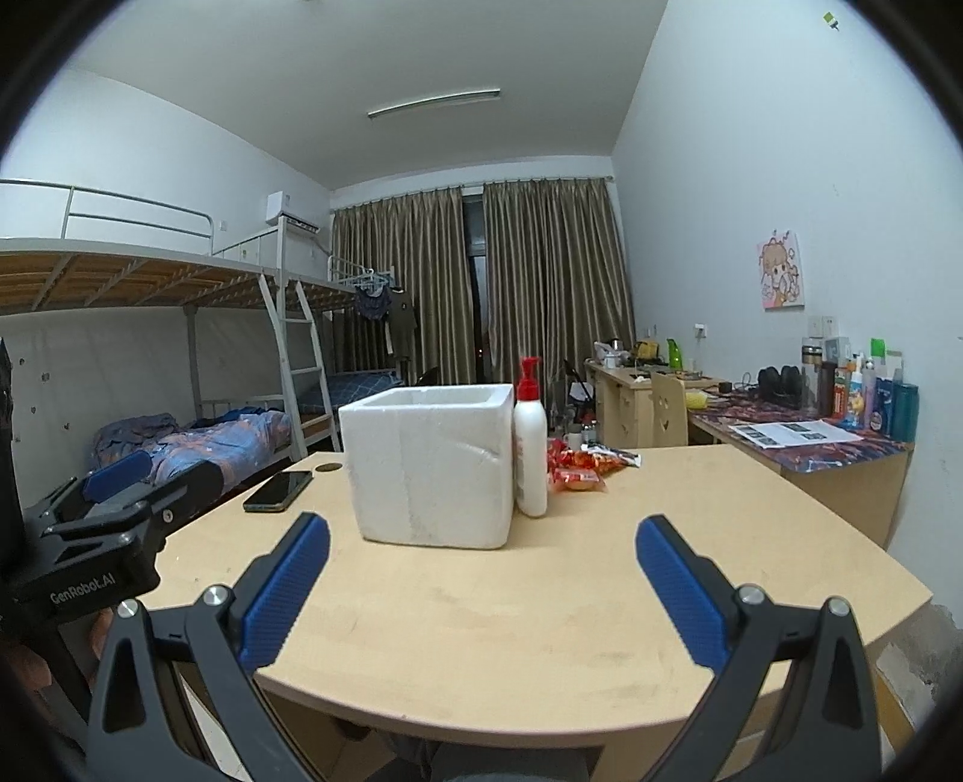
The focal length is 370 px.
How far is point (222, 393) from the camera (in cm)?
237.4
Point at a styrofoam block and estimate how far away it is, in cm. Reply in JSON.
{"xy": [426, 455], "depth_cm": 36.3}
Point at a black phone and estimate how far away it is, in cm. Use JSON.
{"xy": [278, 492], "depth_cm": 51.2}
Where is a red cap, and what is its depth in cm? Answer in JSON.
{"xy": [526, 392], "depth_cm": 44.1}
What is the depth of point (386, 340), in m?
3.518
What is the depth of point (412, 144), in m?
2.951
